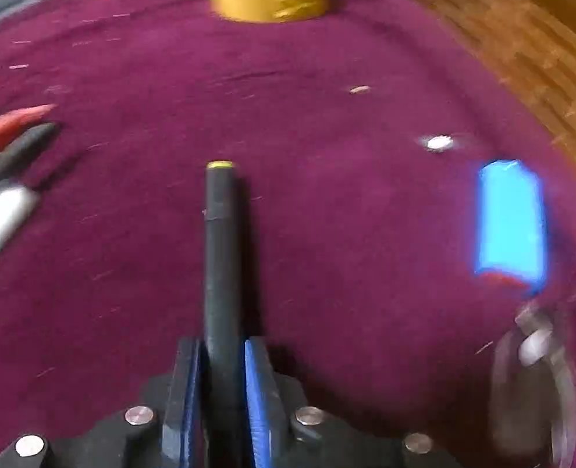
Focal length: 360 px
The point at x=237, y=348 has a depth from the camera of 12.0cm.
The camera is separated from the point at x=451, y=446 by 11.1cm.
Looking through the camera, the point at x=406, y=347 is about 13.3cm away.
